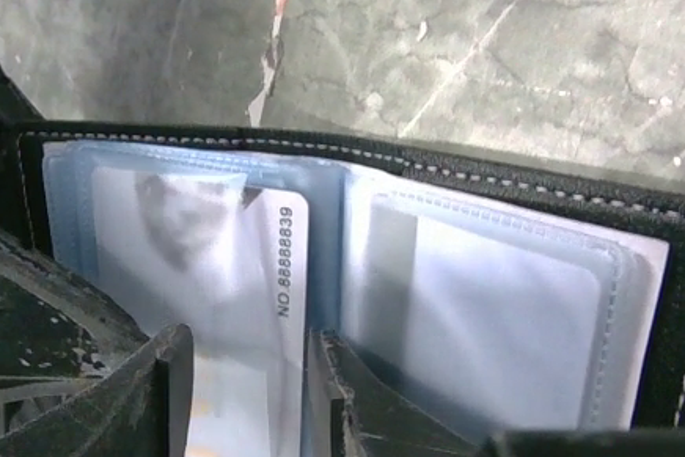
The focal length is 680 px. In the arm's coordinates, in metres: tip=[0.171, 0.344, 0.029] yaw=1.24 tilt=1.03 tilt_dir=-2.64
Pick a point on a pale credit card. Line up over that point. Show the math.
Pale credit card: pixel (227, 277)
Where the gripper would land: (261, 339)
Gap right in the picture ≈ -0.008 m
Gap up in the picture ≈ 0.013 m
Picture right, in the arm's axes = (cos(yaw), sin(yaw)) = (cos(1.24), sin(1.24)) = (0.325, 0.946)
Picture up, in the arm's axes = (-sin(yaw), cos(yaw)) = (-0.946, 0.325)
Move = gap right · picture right + gap up · picture up = -0.008 · (0.325, 0.946) + 0.013 · (-0.946, 0.325) = (-0.015, -0.003) m
New position = tip + move = (0.171, 0.344) + (-0.015, -0.003) = (0.156, 0.341) m
Length of the move = √((-0.015)² + (-0.003)²) = 0.015 m
Lined up to begin with (within 0.02 m)? 0.015 < 0.02, so yes
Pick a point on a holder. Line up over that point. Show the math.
Holder: pixel (478, 308)
Where the gripper would land: (261, 339)
Gap right in the picture ≈ 0.047 m
Gap up in the picture ≈ 0.017 m
Picture right, in the arm's axes = (cos(yaw), sin(yaw)) = (cos(1.24), sin(1.24)) = (0.325, 0.946)
Picture up, in the arm's axes = (-sin(yaw), cos(yaw)) = (-0.946, 0.325)
Move = gap right · picture right + gap up · picture up = 0.047 · (0.325, 0.946) + 0.017 · (-0.946, 0.325) = (-0.001, 0.050) m
New position = tip + move = (0.171, 0.344) + (-0.001, 0.050) = (0.170, 0.394) m
Length of the move = √((-0.001)² + 0.050²) = 0.050 m
Lined up to begin with (within 0.02 m)? 0.050 ≥ 0.02, so no
